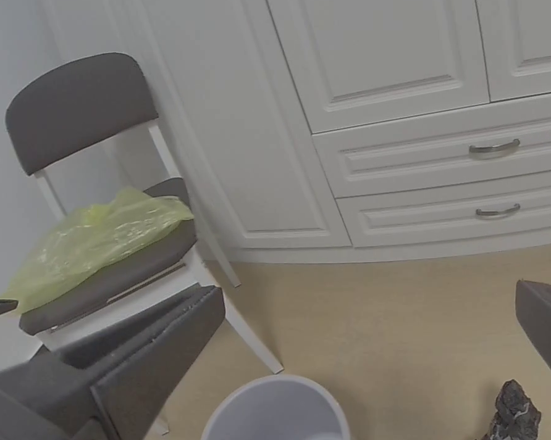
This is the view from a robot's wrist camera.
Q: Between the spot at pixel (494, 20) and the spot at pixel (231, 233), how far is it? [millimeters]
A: 949 millimeters
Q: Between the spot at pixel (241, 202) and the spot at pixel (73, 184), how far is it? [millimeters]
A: 746 millimeters
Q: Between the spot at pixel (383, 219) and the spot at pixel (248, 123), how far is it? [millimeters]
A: 418 millimeters
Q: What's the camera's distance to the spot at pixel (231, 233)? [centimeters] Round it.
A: 109 centimeters
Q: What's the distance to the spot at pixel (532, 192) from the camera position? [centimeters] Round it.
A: 58 centimeters
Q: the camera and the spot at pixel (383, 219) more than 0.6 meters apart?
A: yes
